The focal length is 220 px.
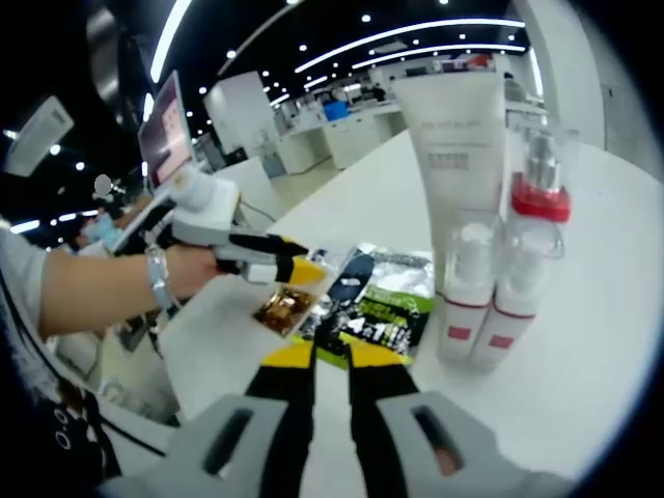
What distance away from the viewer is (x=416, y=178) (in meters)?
0.412

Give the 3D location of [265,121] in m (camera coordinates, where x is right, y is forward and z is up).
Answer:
(-1.367, 3.720, 2.558)

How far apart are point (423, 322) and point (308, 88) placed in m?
5.607

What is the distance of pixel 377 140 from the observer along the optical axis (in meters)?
2.324

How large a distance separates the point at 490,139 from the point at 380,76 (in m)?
5.218

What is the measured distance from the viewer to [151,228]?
7.50 inches

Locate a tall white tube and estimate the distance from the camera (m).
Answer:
(453, 156), 0.092 m

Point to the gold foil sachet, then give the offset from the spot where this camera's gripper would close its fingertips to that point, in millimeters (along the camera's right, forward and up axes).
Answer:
(281, 306), offset (-74, 128, -16)

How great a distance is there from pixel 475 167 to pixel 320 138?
384.0 centimetres

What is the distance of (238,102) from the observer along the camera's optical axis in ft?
10.606

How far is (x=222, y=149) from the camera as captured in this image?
12.805 ft

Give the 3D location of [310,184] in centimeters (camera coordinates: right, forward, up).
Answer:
(-30.5, 293.1, 89.2)

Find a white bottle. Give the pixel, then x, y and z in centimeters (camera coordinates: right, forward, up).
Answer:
(465,295), at (6.6, 9.2, -2.3)

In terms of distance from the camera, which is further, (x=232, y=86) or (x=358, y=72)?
(x=358, y=72)

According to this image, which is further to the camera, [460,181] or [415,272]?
[415,272]

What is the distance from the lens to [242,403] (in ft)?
0.181

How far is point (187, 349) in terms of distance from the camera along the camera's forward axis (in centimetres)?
23.9

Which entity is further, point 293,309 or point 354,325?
point 293,309

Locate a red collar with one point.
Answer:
[542, 203]

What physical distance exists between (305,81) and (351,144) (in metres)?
3.214

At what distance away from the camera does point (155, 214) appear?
0.182m
